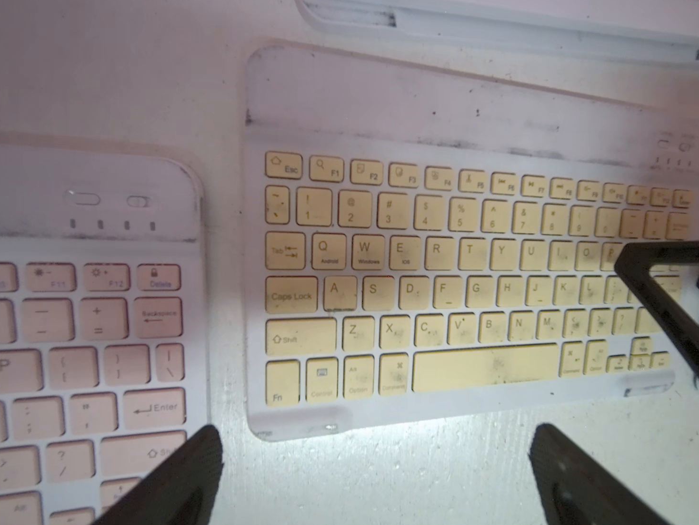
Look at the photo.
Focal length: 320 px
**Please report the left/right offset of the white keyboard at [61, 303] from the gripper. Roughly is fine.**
Left: 11 centimeters

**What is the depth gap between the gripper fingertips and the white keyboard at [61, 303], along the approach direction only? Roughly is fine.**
Roughly 3 centimeters

